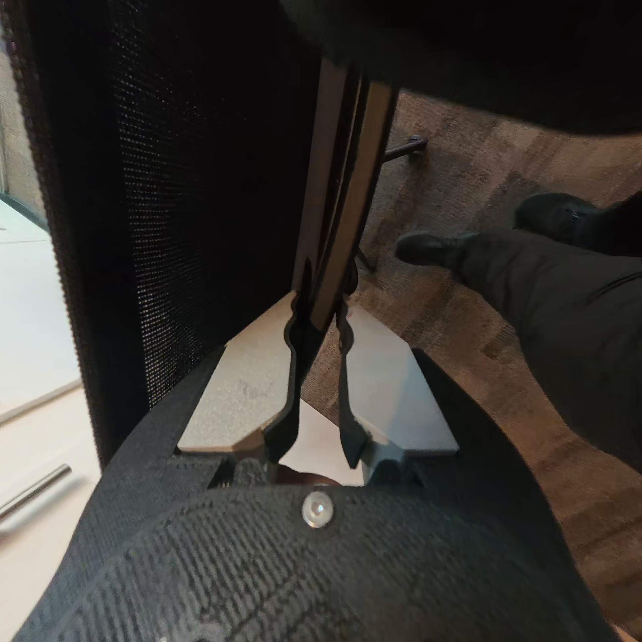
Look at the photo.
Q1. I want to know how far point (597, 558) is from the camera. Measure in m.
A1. 1.097

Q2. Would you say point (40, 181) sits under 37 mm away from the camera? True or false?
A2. False

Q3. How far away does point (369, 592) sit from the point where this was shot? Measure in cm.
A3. 4.1

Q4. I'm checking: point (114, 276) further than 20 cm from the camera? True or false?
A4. False

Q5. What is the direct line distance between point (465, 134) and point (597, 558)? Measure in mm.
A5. 1698

